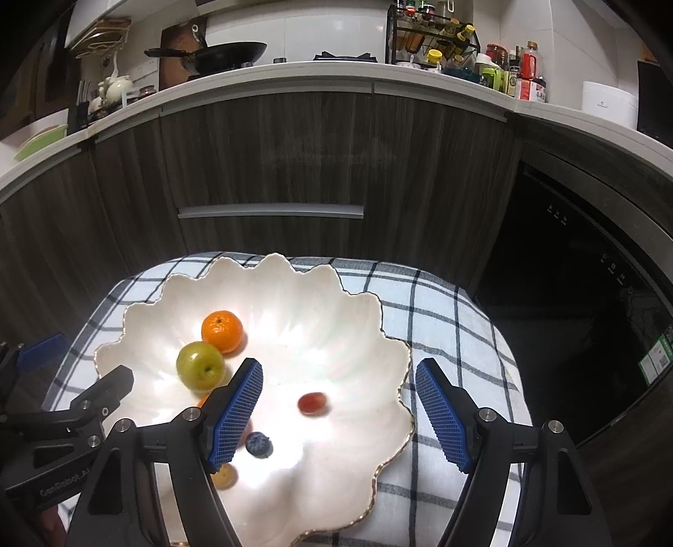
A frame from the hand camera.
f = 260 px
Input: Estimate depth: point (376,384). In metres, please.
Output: 0.192 m
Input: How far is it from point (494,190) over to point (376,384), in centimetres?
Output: 67.3 cm
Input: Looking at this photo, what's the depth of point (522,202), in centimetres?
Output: 52.0 cm
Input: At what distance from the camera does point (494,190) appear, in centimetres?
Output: 61.1 cm
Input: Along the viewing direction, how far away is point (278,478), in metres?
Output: 0.152 m
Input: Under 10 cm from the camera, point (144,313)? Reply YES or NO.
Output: NO
